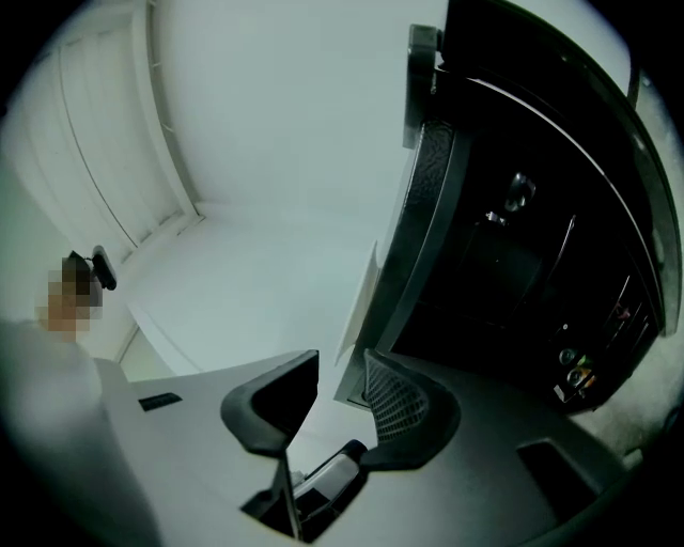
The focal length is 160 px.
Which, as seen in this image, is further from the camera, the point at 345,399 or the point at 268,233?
the point at 268,233

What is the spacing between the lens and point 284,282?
2.866ft

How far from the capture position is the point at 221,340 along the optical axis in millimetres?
635

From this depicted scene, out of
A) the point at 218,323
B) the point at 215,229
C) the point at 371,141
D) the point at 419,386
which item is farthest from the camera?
the point at 215,229

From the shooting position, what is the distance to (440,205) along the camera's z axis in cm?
9.2

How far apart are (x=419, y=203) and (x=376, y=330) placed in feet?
0.372

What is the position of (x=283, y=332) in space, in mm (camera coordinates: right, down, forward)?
(-270, 279, 691)

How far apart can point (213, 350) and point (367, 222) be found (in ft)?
3.306

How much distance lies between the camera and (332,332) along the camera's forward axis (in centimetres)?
70.4

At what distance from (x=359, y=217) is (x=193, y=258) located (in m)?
1.268

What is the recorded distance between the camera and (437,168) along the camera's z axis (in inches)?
3.31

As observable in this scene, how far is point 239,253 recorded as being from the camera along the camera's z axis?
3.337 ft

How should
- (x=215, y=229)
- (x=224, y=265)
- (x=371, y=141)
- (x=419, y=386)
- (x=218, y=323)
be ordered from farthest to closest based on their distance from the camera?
1. (x=215, y=229)
2. (x=224, y=265)
3. (x=218, y=323)
4. (x=371, y=141)
5. (x=419, y=386)

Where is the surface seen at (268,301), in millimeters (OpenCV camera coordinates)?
(-385, 155, 792)

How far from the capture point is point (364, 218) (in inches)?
32.40

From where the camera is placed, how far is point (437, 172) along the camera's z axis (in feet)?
0.279

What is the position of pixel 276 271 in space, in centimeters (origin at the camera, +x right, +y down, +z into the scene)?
(-39.5, -0.2, 92.1)

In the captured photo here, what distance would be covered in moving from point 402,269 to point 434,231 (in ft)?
0.118

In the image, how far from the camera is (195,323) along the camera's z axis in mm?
672

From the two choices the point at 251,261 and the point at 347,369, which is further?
the point at 251,261

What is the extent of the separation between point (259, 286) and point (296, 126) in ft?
2.749

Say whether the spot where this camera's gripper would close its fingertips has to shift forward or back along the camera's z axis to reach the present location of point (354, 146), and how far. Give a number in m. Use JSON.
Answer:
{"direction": "forward", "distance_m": 0.475}

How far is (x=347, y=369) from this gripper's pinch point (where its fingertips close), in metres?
0.099

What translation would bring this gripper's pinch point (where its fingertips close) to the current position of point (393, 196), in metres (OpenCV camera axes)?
(0.240, -0.401, 0.571)

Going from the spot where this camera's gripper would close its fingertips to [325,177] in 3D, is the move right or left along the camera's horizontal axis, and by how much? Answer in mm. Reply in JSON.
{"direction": "left", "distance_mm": 78}

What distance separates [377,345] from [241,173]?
48.27 inches

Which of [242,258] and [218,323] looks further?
[242,258]
